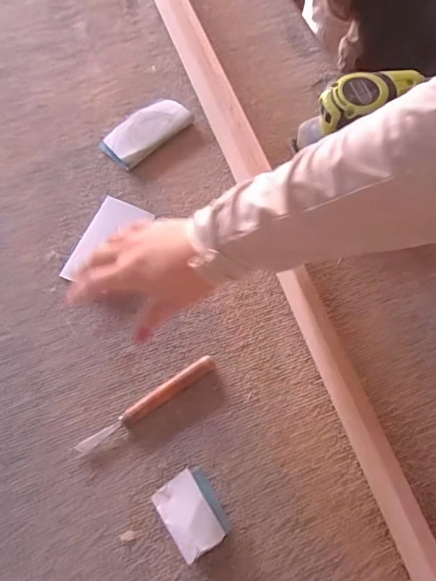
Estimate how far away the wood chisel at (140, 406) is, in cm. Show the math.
Edge pixels: (77, 453), (213, 359)
Actual size ≈ 16.8 cm
Size in the image = √((213 - 77)² + (453 - 359)²) = 165 px
Focal length ≈ 430 px
Distance from the camera = focal length × actual size / size in the image = 430 × 16.8 / 165 = 43.8 cm
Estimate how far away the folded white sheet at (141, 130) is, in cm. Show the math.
Edge pixels: (110, 157), (181, 103)
Actual size ≈ 11.8 cm
Size in the image = √((181 - 110)² + (157 - 103)²) = 89 px
Distance from the camera = focal length × actual size / size in the image = 430 × 11.8 / 89 = 57.0 cm
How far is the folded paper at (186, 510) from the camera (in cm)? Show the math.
Edge pixels: (172, 478), (213, 548)
Actual size ≈ 7.4 cm
Size in the image = √((213 - 172)² + (548 - 478)²) = 81 px
Distance from the camera = focal length × actual size / size in the image = 430 × 7.4 / 81 = 39.3 cm
